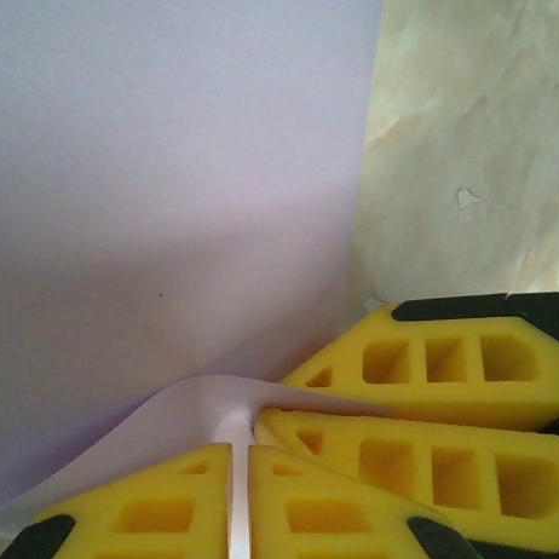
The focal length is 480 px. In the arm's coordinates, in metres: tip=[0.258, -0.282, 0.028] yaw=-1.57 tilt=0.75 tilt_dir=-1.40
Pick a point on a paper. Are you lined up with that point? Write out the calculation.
Paper: at (197, 411)
Going straight down, the gripper lands at: (206, 442)
Gap right in the image ≈ -0.001 m
Gap up in the image ≈ 0.008 m
Image right, in the arm's axes = (cos(yaw), sin(yaw)) = (cos(-1.57), sin(-1.57)) = (0.001, -1.000)
Image up, in the arm's axes = (-sin(yaw), cos(yaw)) = (1.000, 0.001)
Move = gap right × image right + gap up × image up = -0.001 × (0.001, -1.000) + 0.008 × (1.000, 0.001) = (0.008, 0.001) m
Target = tip + move = (0.258, -0.282) + (0.008, 0.001) = (0.266, -0.281) m
Length of the move = √(0.008² + 0.001²) = 0.008 m
Lined up (within 0.02 m)? 0.008 < 0.02, so yes
